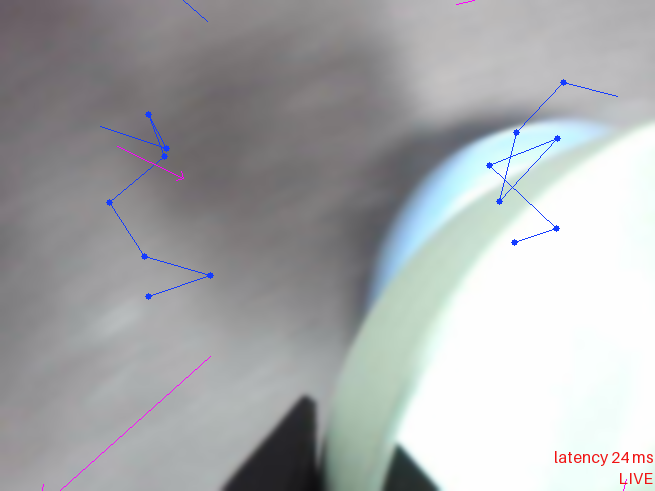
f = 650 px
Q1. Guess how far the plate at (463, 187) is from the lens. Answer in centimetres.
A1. 32.3 cm

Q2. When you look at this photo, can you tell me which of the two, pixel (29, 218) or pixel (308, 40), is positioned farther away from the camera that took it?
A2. Pixel (308, 40)

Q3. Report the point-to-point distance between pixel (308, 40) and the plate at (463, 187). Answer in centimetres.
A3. 10.4 cm

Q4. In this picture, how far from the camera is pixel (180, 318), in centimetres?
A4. 27.9 cm

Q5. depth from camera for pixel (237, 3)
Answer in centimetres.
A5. 30.7 cm

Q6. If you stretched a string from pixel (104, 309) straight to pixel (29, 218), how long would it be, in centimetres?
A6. 4.7 cm

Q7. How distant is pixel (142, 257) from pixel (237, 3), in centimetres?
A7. 12.7 cm

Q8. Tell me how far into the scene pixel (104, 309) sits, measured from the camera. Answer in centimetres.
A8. 27.0 cm

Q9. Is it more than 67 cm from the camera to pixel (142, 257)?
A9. No

